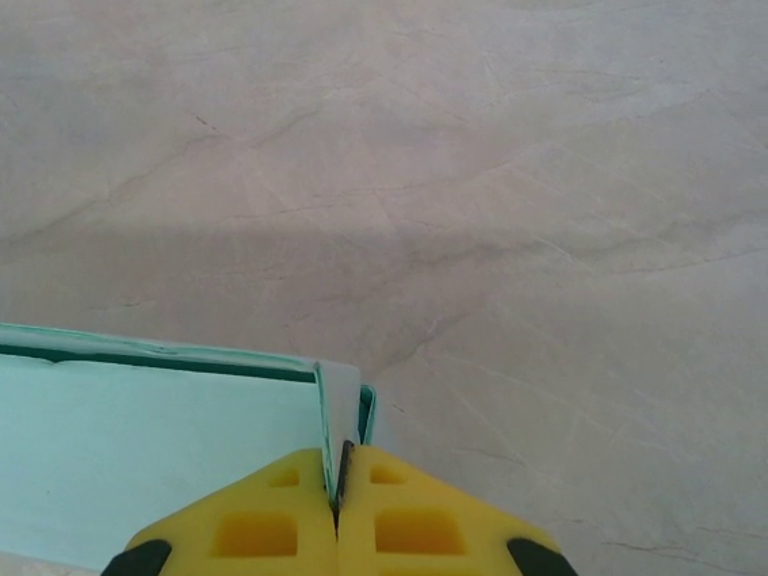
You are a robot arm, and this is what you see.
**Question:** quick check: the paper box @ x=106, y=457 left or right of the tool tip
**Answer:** Left

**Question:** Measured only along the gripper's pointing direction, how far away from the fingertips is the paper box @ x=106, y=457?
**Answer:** 0.7 cm

